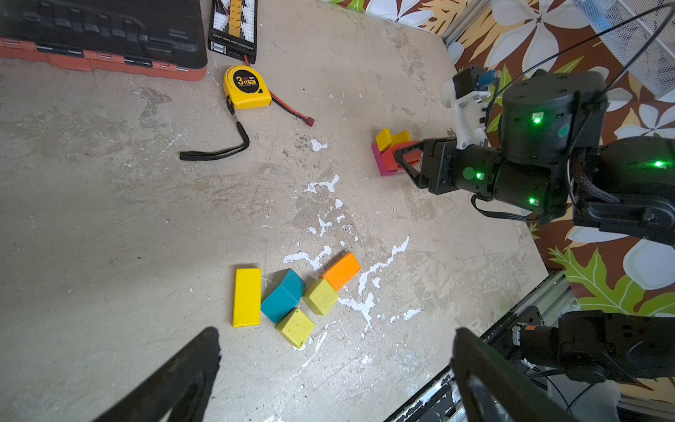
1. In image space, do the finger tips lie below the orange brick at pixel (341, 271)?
Yes.
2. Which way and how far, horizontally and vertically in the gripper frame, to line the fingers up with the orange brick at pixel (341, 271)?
It's 1.1 centimeters to the right and 13.1 centimeters down.
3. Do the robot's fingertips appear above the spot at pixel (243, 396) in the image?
Yes.
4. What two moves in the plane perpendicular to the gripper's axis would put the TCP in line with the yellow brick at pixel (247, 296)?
The in-plane displacement from the gripper axis to the yellow brick at pixel (247, 296) amounts to 9.7 centimeters to the left and 11.4 centimeters down.
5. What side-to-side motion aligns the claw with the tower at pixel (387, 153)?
Close to 9.4 centimeters to the right.
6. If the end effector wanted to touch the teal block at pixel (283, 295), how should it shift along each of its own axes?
The fingertips will meet the teal block at pixel (283, 295) after a gripper-frame move of 5.9 centimeters to the left, 12.0 centimeters down and 14.2 centimeters forward.
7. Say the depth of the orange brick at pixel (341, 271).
Approximately 32.6 centimeters.
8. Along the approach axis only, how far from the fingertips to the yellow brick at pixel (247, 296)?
Around 13.6 centimeters to go.
